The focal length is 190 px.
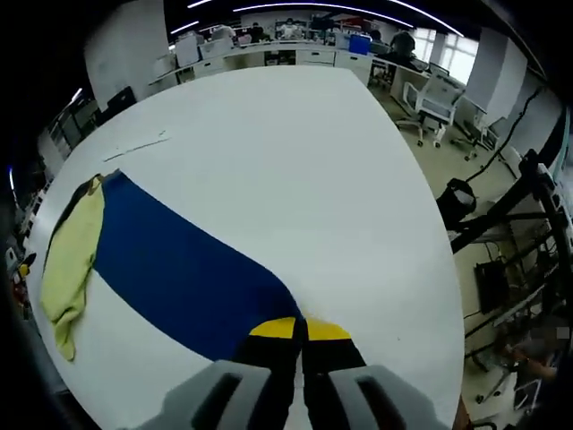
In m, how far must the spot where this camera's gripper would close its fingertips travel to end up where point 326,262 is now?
0.05

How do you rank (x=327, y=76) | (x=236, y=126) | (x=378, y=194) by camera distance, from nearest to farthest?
(x=378, y=194)
(x=236, y=126)
(x=327, y=76)

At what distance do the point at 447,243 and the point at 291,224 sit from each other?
0.602ft

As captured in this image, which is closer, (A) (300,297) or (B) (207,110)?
(A) (300,297)

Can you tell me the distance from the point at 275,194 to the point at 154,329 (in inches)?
7.54

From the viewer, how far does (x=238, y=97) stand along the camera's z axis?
376 millimetres

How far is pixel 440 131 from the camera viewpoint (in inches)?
65.99

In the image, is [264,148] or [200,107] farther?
[200,107]

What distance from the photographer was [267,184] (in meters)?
0.21

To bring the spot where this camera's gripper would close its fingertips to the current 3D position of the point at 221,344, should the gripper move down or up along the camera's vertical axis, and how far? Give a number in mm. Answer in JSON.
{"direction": "down", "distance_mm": 33}

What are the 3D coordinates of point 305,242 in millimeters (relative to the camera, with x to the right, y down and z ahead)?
(8, 11, 174)

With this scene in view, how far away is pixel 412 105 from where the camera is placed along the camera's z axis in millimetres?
1371

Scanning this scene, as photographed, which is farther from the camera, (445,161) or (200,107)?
(445,161)

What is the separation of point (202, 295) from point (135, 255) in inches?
4.05

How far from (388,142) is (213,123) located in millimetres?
324

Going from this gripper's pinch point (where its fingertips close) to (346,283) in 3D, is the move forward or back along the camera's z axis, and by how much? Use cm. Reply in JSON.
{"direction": "forward", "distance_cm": 2.6}

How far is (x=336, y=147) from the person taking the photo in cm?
25.0

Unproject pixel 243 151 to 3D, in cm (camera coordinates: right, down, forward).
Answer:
(-7.5, -11.1, 24.5)

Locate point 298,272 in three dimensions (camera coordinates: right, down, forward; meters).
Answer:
(0.002, 0.037, 0.159)

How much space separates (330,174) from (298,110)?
7.63 inches

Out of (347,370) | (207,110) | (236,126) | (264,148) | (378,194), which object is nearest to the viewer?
(347,370)

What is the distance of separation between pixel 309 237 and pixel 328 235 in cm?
1.8

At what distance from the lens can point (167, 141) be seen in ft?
0.94

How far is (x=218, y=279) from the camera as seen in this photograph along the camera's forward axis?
0.15m

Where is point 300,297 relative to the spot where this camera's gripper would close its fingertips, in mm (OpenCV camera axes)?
(-8, 0, 20)

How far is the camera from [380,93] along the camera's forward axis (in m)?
2.55

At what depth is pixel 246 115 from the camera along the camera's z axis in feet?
1.02
